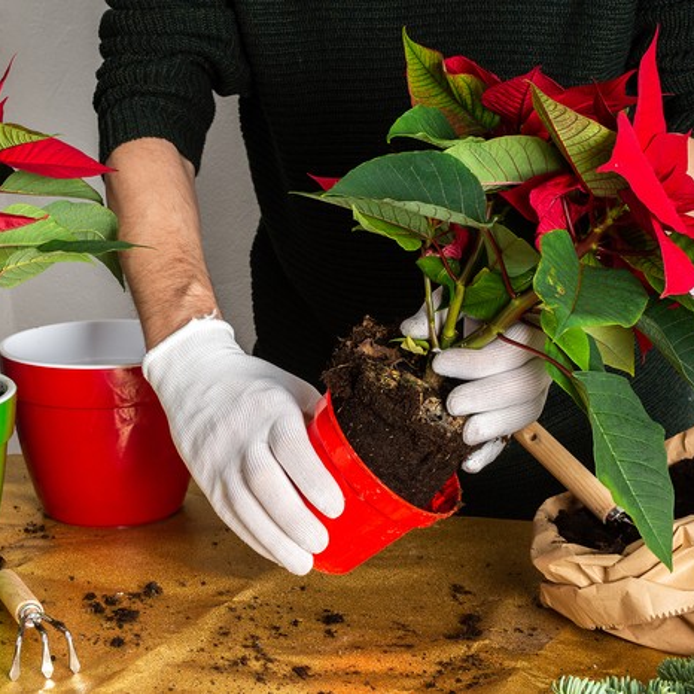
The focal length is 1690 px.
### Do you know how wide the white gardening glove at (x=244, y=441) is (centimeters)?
About 9.7 cm

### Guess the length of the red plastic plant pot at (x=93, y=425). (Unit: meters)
About 0.154 m

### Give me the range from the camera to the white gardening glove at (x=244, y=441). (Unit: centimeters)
About 109.9 cm

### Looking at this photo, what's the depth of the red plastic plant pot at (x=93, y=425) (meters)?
About 1.188 m

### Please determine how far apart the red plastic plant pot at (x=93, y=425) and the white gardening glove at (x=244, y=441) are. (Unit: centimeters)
About 14.1 cm

